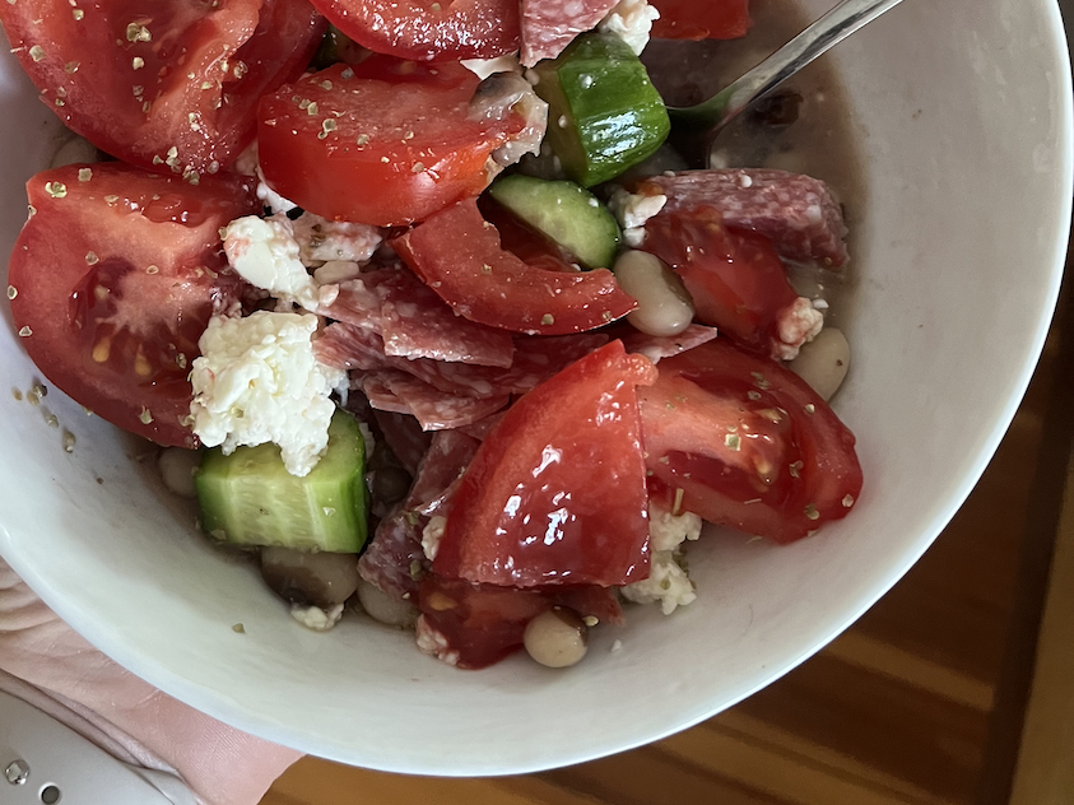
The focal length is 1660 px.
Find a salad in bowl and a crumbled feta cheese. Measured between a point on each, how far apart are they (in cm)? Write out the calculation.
Salad in bowl: pixel (491, 233), depth ≈ 25.2 cm
Crumbled feta cheese: pixel (265, 387), depth ≈ 24.3 cm
Gap across the image ≈ 4.0 cm
Depth gap = 25.2 - 24.3 = 0.9 cm
Total distance = √(gap across the image² + depth gap²) = √(4.0² + 0.9²) = 4.1 cm
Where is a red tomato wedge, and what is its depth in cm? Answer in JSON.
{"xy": [158, 52], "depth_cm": 25.3}
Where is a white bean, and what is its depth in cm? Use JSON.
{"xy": [654, 294], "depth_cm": 25.6}
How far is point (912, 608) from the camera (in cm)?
31.5
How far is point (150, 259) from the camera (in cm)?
25.1
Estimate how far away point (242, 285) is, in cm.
25.7
